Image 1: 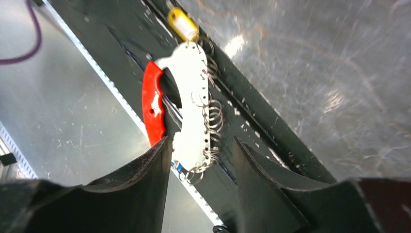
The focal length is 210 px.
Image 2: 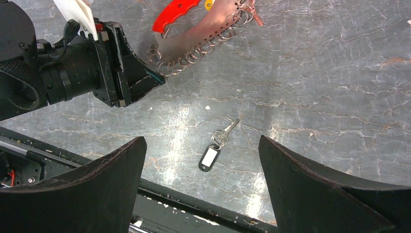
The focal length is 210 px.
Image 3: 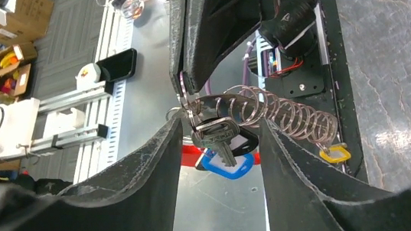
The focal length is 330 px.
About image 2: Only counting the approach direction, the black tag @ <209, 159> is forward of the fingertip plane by 8 cm.
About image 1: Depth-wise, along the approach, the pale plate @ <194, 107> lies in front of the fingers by 8 cm.
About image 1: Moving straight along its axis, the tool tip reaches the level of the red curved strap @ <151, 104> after 10 cm.
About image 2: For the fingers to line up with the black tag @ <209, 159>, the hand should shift 1 cm to the right.
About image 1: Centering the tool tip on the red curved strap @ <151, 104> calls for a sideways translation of 6 cm to the left.
